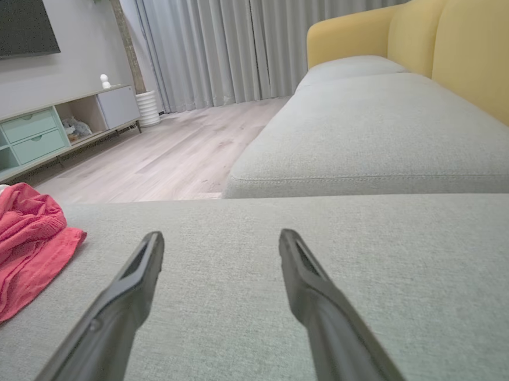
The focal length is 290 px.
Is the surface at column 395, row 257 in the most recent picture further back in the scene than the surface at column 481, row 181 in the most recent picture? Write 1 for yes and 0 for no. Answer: 0
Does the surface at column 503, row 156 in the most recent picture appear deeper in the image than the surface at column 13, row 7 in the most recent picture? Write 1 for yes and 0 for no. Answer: 0
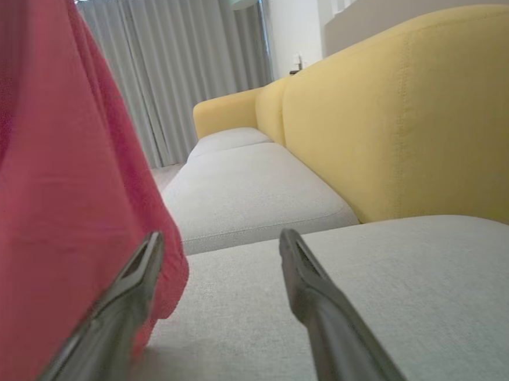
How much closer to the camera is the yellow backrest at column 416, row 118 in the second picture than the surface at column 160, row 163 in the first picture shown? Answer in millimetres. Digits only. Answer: 1327
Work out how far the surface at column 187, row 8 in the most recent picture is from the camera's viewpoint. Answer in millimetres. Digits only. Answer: 3230
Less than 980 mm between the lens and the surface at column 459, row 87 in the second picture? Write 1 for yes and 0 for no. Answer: 1
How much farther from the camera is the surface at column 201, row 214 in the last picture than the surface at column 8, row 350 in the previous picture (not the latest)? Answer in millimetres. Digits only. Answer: 495
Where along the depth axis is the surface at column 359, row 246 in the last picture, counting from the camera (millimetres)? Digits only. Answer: 419
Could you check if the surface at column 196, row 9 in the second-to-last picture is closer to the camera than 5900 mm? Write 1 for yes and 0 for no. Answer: 1
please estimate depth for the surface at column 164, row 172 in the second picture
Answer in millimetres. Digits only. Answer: 3299
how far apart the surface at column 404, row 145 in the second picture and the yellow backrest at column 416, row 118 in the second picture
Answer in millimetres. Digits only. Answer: 50
